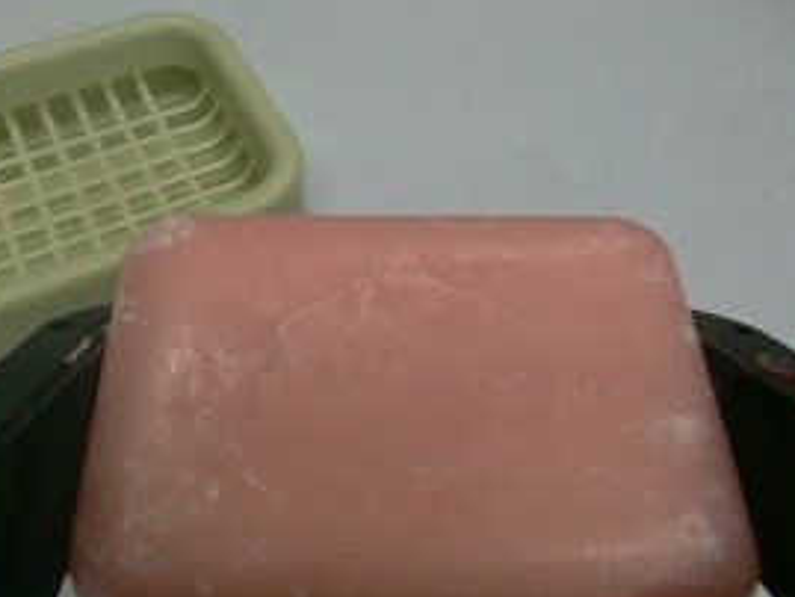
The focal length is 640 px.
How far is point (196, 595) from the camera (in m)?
0.07
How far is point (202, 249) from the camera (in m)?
0.08
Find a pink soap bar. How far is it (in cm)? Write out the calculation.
Pixel: (409, 447)
Edge pixels: (97, 420), (720, 426)
Size in the image = sqrt((720 - 97)**2 + (426 - 420)**2) = 623 px
Actual size ~ 7.1 cm
Distance = focal length * actual size / size in the image = 640 * 7.1 / 623 = 7.3 cm
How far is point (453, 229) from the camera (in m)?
0.08
